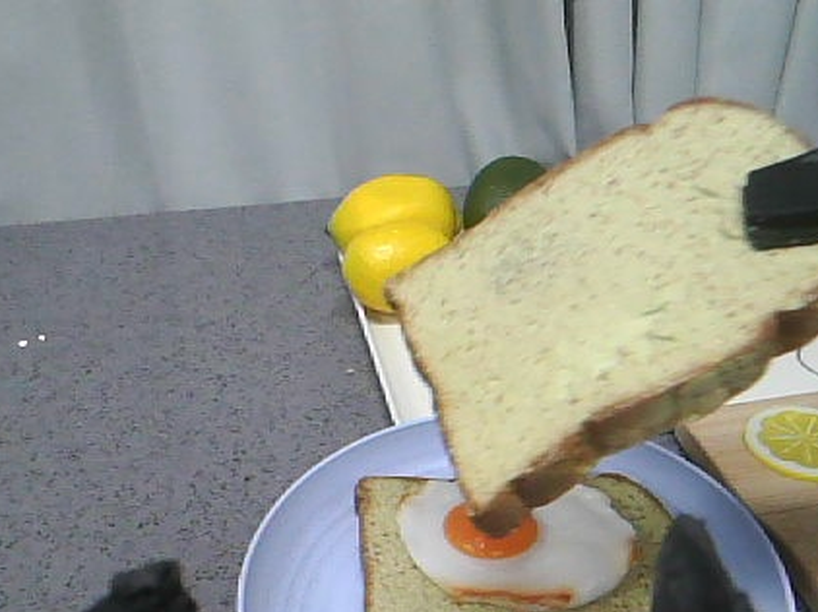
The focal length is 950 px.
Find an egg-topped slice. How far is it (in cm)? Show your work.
Position in the image: (570, 552)
Endpoints: (405, 542), (633, 549)
Size in pixels = √((633 - 405)² + (549 - 542)²) = 228 px
Actual size ≈ 9.6 cm
Distance = focal length · actual size / size in pixels = 950 · 9.6 / 228 = 40.0 cm
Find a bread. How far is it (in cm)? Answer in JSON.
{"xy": [588, 320], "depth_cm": 28.7}
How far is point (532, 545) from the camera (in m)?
0.396
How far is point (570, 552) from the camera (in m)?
0.393
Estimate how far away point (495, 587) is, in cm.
38.3
